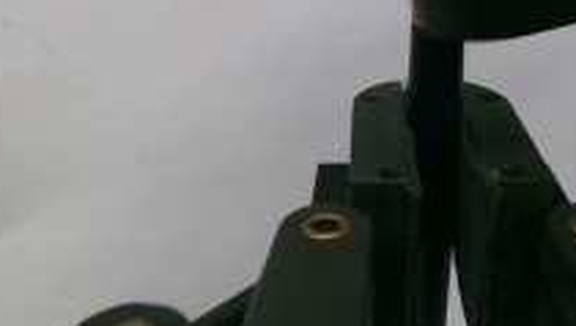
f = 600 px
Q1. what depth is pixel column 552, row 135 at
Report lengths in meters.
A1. 0.217 meters

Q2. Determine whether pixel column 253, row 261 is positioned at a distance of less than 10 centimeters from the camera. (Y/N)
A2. N

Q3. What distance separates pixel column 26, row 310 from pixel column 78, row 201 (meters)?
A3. 0.041 meters

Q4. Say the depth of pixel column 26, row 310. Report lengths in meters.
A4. 0.205 meters

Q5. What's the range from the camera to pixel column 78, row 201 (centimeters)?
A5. 23.0 centimeters

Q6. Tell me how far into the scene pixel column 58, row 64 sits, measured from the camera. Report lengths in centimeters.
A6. 28.0 centimeters

